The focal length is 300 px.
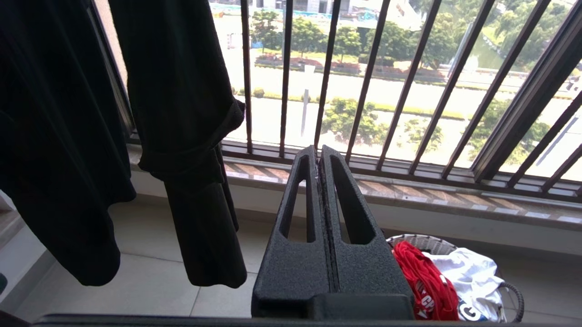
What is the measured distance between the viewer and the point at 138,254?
1.27 meters

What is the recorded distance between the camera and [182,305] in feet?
3.68

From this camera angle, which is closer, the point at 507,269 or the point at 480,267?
the point at 480,267

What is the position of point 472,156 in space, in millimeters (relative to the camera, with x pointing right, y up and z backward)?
(713, 37, -1184)

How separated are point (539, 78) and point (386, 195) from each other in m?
0.61

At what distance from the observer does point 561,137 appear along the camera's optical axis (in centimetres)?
106.1

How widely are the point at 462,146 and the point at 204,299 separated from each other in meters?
1.13

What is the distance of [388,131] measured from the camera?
1.08 meters

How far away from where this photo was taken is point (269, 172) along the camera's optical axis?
4.105 ft

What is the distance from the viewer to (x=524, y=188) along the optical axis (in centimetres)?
115.2

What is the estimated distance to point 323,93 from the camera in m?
1.03

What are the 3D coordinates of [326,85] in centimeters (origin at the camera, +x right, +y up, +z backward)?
(11.1, 27.6, -101.0)

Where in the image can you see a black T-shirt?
(181, 136)

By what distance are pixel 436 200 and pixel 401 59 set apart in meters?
0.56

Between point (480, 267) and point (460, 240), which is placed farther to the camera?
point (460, 240)

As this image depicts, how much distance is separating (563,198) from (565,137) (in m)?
0.26

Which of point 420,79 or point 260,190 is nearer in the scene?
point 420,79

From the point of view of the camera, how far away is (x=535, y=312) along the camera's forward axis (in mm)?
1160

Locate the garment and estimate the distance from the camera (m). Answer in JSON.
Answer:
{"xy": [424, 281], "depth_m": 0.767}
